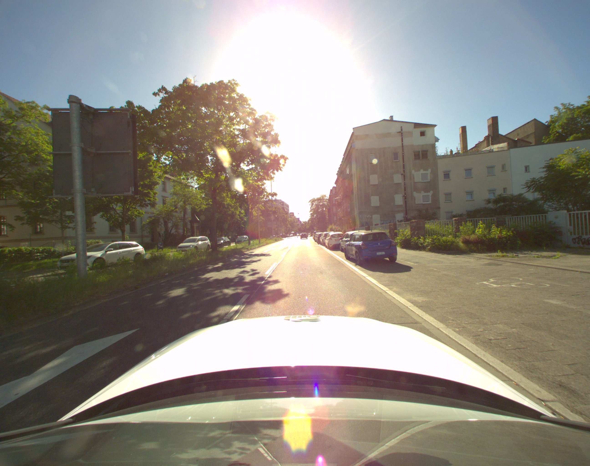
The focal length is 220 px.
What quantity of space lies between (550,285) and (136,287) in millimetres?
10580

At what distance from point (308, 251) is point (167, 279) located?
11.3 m

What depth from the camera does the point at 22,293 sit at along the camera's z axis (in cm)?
428

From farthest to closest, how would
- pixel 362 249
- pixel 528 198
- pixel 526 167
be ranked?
pixel 526 167
pixel 528 198
pixel 362 249

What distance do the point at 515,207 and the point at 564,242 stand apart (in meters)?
24.8

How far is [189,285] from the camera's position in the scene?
259 inches

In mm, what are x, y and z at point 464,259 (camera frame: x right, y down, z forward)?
(6741, 1138, 8983)

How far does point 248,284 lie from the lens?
6.70 m

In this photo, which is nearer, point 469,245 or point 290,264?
point 290,264

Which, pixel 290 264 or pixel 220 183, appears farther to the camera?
pixel 220 183

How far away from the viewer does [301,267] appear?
32.1 feet

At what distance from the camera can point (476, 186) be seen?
1389 inches

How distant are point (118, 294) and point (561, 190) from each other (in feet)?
72.2

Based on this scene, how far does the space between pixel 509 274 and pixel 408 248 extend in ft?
26.8

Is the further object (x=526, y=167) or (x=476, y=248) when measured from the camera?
(x=526, y=167)

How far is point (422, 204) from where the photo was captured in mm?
36760

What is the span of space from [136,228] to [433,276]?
41809mm

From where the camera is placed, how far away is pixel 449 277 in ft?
20.8

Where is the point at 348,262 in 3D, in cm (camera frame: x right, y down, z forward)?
(241, 150, 1076)

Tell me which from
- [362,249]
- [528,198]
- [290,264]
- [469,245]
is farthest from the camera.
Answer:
[528,198]

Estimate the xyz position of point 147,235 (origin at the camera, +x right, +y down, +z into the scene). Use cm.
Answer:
(-2545, 66, 3704)

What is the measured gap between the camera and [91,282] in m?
5.49

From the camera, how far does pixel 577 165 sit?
13.1 meters
